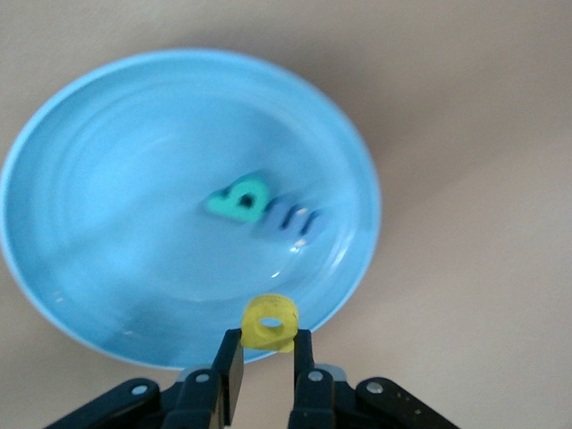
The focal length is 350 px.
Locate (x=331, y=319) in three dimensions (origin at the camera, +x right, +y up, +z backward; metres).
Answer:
(0.033, -0.080, -0.274)

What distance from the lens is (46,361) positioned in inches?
9.24

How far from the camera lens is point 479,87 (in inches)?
8.31

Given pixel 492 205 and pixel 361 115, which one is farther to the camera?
pixel 492 205

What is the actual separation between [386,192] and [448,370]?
220 mm

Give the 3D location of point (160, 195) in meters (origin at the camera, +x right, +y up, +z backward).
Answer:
(-0.072, 0.013, -0.195)

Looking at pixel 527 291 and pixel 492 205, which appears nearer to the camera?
pixel 492 205

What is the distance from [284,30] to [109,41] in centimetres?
8.4

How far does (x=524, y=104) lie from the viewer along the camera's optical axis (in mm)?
223

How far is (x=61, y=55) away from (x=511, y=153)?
0.898ft

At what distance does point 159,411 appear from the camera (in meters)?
0.107

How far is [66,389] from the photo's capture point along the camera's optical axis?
24.9 centimetres

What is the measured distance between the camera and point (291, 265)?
0.766ft

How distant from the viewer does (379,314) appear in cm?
28.3

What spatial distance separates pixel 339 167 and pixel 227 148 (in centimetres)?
6.4

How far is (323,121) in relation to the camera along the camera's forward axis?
18.0 cm

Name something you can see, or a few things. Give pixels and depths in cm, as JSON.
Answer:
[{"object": "blue plate", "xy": [108, 134], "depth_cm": 17.2}]

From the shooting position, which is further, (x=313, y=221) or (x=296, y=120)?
(x=313, y=221)
